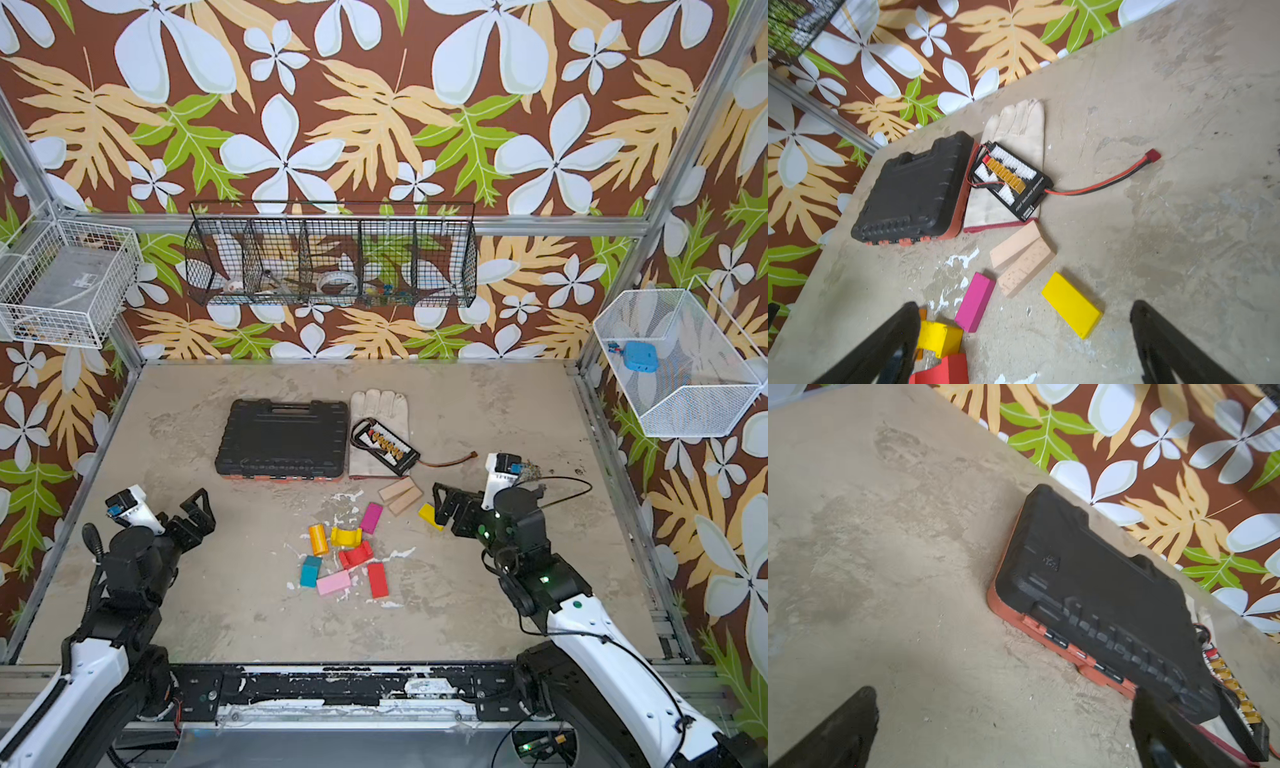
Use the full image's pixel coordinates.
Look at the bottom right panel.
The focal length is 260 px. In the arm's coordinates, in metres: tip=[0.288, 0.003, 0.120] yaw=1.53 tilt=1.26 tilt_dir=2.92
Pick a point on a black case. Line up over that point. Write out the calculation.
Black case: at (1097, 592)
Going straight down, the gripper lands at: (915, 751)
Error right in the picture ≈ 0.141 m
Error up in the picture ≈ 0.127 m
Picture right, in the arm's axes = (cos(yaw), sin(yaw)) = (cos(1.53), sin(1.53)) = (0.041, 0.999)
Picture up, in the arm's axes = (-sin(yaw), cos(yaw)) = (-0.999, 0.041)
Move = error right · picture right + error up · picture up = 0.141 · (0.041, 0.999) + 0.127 · (-0.999, 0.041) = (-0.121, 0.146) m
Target = tip + move = (0.288, 0.003) + (-0.121, 0.146) = (0.167, 0.149) m
Distance to move = √((-0.121)² + 0.146²) = 0.190 m
Lined up to begin with (within 0.02 m)? 0.190 ≥ 0.02, so no
